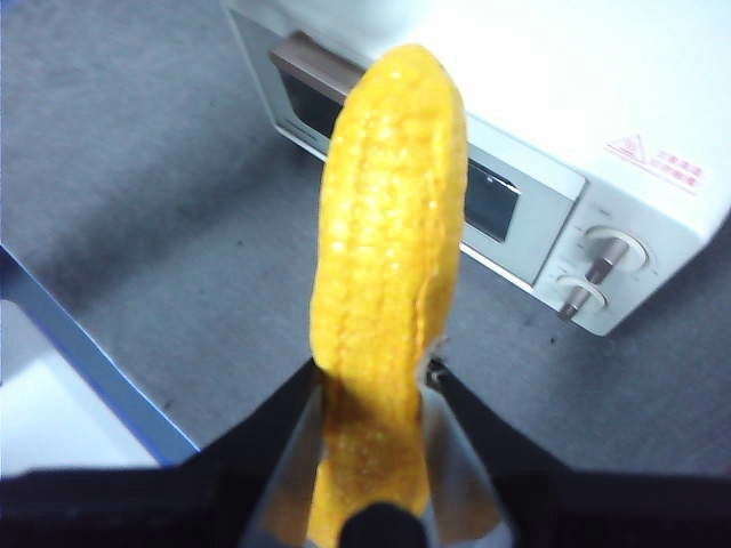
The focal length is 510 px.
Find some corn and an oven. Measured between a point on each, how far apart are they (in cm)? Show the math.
Corn: at (390, 264), depth ≈ 10.7 cm
Oven: at (640, 102), depth ≈ 27.9 cm
Offset across the image ≈ 16.6 cm
Depth offset = 27.9 - 10.7 = 17.2 cm
Total distance = √(offset across the image² + depth offset²) = √(16.6² + 17.2²) = 23.9 cm
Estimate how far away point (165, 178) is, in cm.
53.3
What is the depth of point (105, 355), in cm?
46.4
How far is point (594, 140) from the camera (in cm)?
27.2
